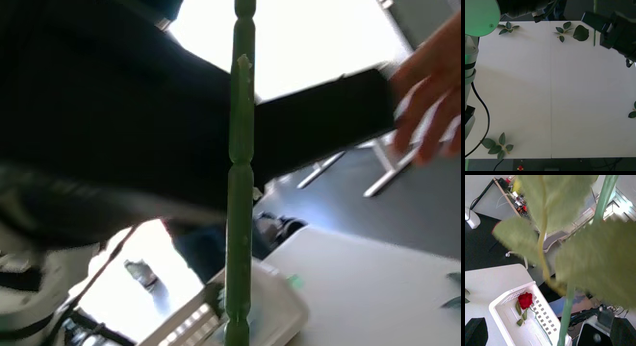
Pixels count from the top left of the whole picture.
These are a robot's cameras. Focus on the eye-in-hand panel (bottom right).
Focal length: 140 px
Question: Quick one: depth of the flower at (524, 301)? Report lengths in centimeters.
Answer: 73.9

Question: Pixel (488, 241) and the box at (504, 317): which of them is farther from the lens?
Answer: pixel (488, 241)

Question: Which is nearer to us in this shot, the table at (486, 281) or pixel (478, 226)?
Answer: table at (486, 281)

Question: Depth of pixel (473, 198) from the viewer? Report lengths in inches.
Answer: 78.4

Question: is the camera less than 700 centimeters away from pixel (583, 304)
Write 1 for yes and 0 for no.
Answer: 1

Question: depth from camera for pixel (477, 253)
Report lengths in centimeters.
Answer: 180.8

